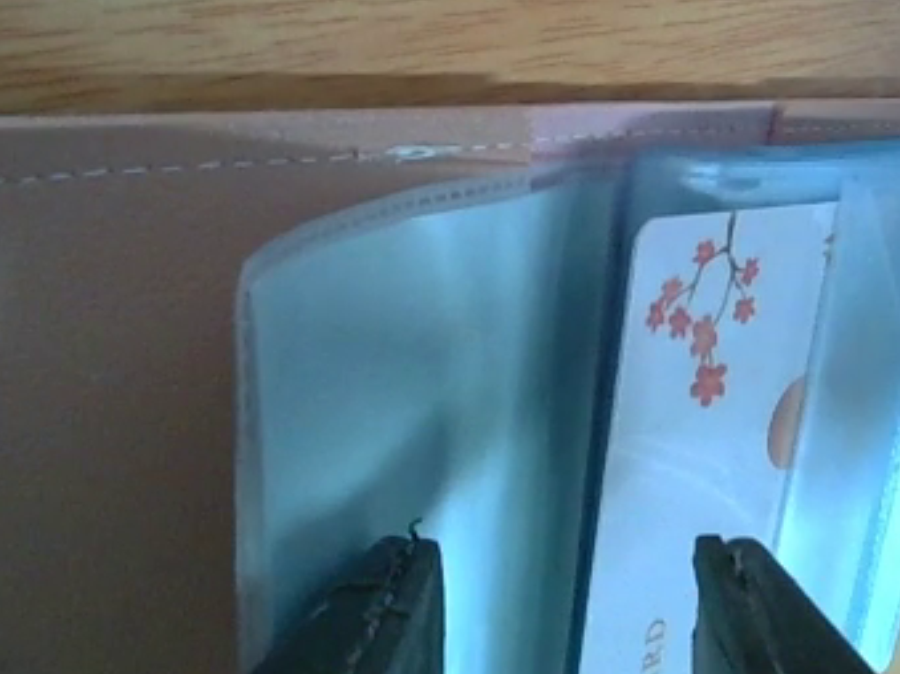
(1) Sideways and up-down adjustment to point the claw at the white blossom-printed credit card?
Solution: Right by 0.016 m, up by 0.014 m.
(2) What depth would a depth sensor at the camera report for the white blossom-printed credit card?
Solution: About 0.116 m.
(3) In the wrist cam, what up/down offset separates the end effector's pointing axis from the soft pinkish-grey card holder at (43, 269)?
Solution: Up by 0.035 m.
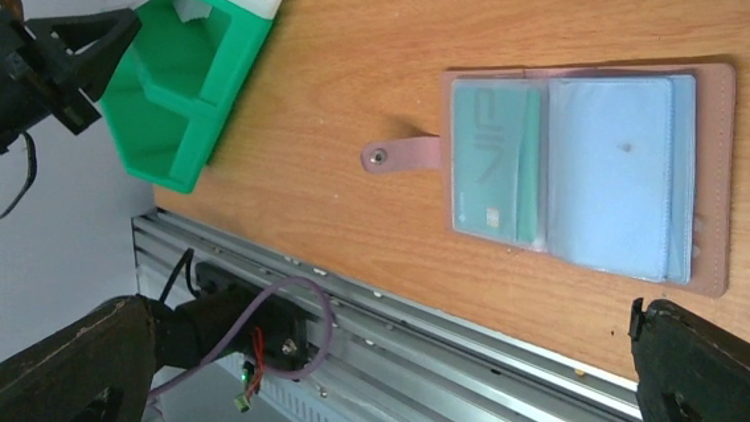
(4) What depth would a depth sensor at the camera report for the green compartment tray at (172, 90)?
Solution: About 0.454 m.
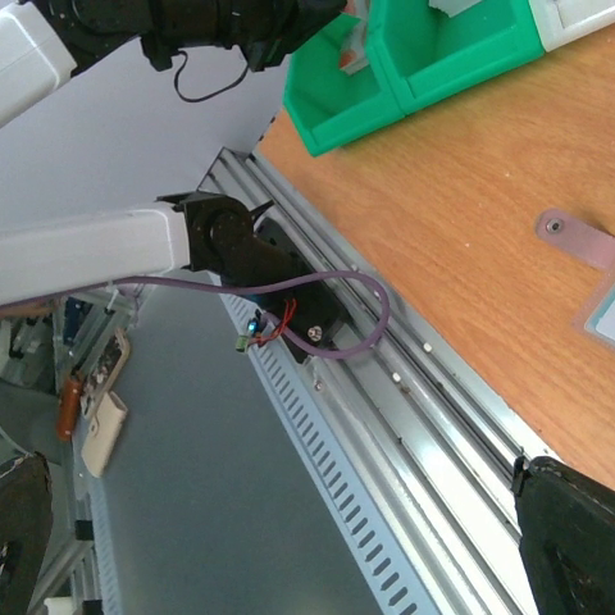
(5) What depth would a depth sensor at the camera report for the green compartment tray at (502, 37)?
Solution: About 0.369 m.
